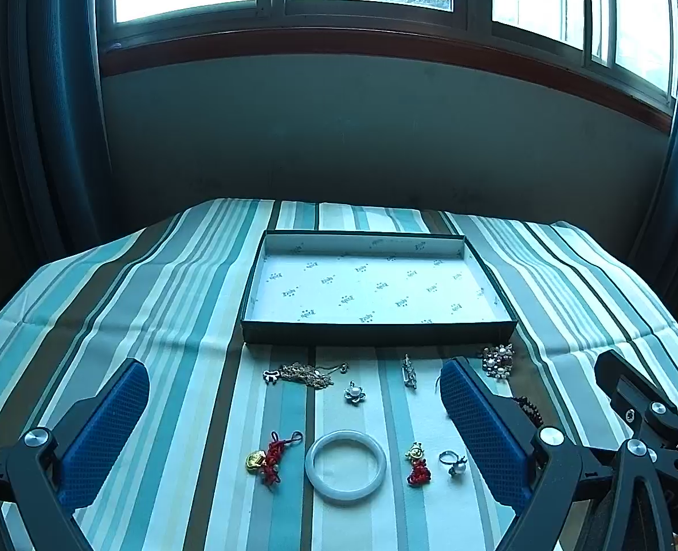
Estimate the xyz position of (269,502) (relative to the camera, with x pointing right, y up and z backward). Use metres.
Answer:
(-0.051, -0.187, -0.242)

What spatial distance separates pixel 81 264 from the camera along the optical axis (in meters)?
0.485

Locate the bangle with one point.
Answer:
(345, 467)

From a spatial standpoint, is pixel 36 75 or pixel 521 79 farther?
pixel 521 79

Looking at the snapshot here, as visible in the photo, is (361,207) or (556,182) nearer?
(361,207)

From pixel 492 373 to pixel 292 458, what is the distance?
0.780 feet

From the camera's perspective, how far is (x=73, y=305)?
1.317ft

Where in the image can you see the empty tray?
(376, 335)

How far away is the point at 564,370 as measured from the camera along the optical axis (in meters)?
0.369

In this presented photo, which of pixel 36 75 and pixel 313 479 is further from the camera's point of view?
pixel 36 75

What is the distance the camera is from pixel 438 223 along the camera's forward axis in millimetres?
714

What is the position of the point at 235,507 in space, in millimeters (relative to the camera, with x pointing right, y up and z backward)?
(-78, -191, -233)

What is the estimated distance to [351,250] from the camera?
1.835ft

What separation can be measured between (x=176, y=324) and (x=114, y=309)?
0.343ft

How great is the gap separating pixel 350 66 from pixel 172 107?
1.613 ft

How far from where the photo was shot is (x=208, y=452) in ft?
0.895

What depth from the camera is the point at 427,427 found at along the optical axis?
1.031 ft

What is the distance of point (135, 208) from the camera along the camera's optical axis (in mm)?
967

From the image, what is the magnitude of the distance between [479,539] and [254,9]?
1127 mm
